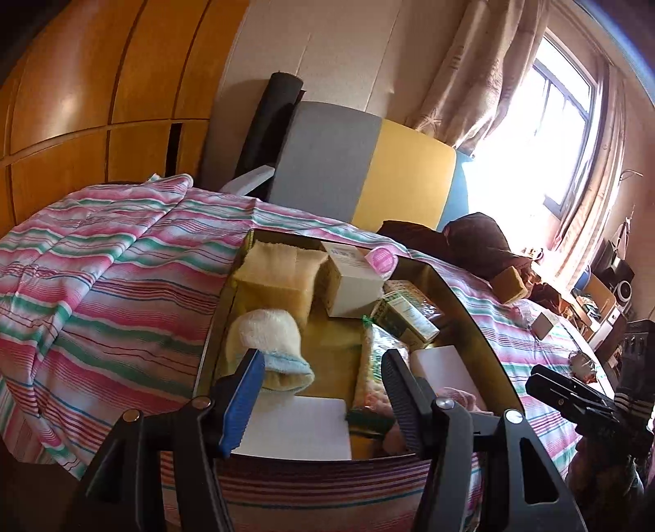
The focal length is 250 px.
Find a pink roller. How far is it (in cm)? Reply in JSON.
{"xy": [381, 260], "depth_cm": 29.4}
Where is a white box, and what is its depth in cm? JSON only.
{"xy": [352, 282], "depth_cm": 25.3}
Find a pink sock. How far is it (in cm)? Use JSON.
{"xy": [465, 399], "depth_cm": 15.1}
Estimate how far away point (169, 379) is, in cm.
16.6
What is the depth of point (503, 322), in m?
0.419
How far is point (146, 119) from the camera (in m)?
0.596
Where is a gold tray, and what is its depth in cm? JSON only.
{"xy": [453, 315], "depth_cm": 29.3}
